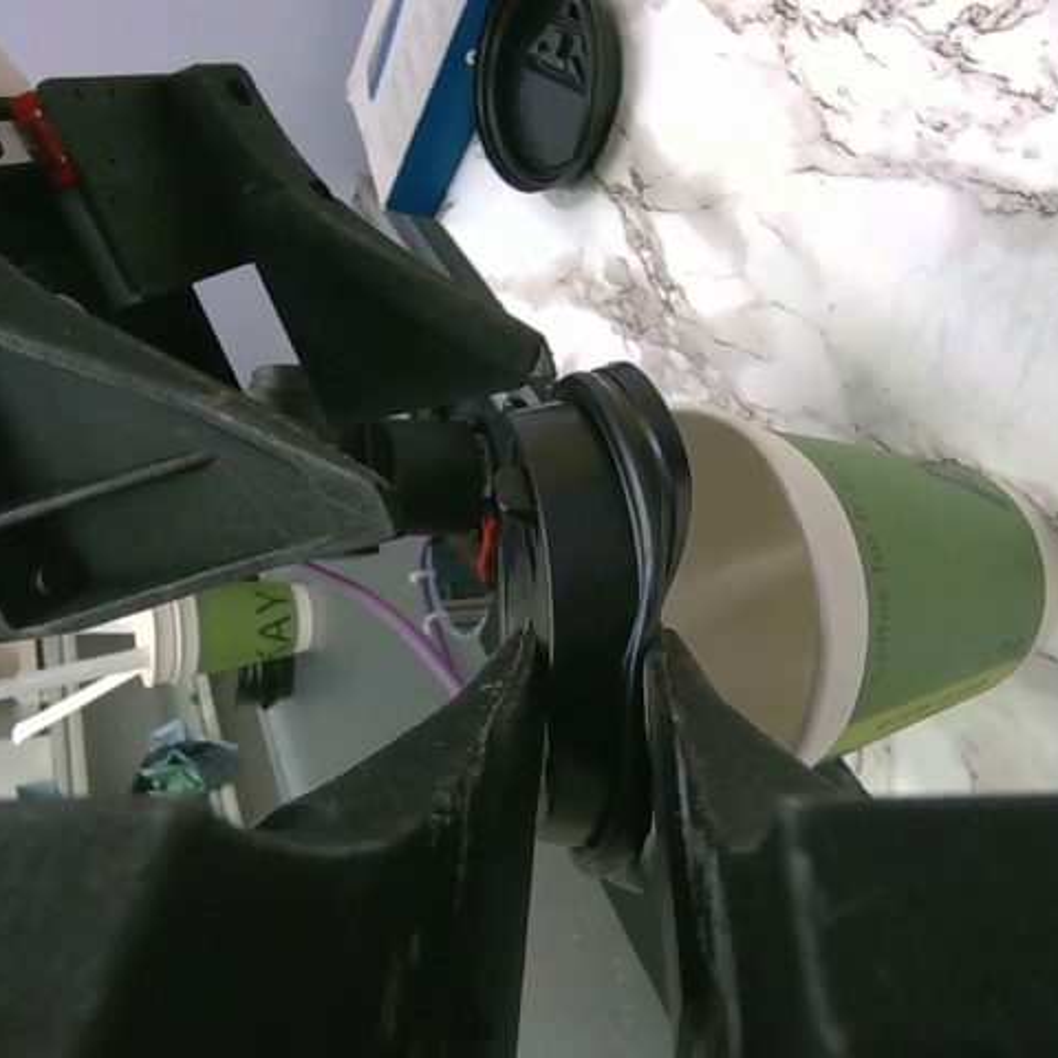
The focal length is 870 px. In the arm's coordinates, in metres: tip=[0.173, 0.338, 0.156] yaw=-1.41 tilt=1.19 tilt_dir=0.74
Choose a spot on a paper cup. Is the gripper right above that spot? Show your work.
Paper cup: at (858, 589)
Where the gripper would land: (1035, 607)
Error right in the image: about 0.020 m, ignoring height (the point only appears left of the landing spot because of the viewpoint)
Error up in the image: about 0.009 m
Image right, in the arm's axes = (cos(yaw), sin(yaw)) = (cos(-1.41), sin(-1.41)) = (0.160, -0.987)
Image up, in the arm's axes = (-sin(yaw), cos(yaw)) = (0.987, 0.160)
Move = error right * image right + error up * image up = 0.020 * (0.160, -0.987) + 0.009 * (0.987, 0.160) = (0.012, -0.018) m
Target = tip + move = (0.173, 0.338) + (0.012, -0.018) = (0.185, 0.320) m
Distance to move = sqrt(0.012^2 + (-0.018)^2) = 0.022 m
Lined up (within 0.02 m)? 0.022 >= 0.02, so no
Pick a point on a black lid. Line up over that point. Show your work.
Black lid: at (549, 54)
Where the gripper would land: (1035, 607)
Error right in the image: about -0.209 m
Error up in the image: about 0.245 m
Image right, in the arm's axes = (cos(yaw), sin(yaw)) = (cos(-1.41), sin(-1.41)) = (0.160, -0.987)
Image up, in the arm's axes = (-sin(yaw), cos(yaw)) = (0.987, 0.160)
Move = error right * image right + error up * image up = -0.209 * (0.160, -0.987) + 0.245 * (0.987, 0.160) = (0.208, 0.245) m
Target = tip + move = (0.173, 0.338) + (0.208, 0.245) = (0.381, 0.583) m
Distance to move = sqrt(0.208^2 + 0.245^2) = 0.321 m
Lined up before moving (within 0.02 m)? 0.321 >= 0.02, so no
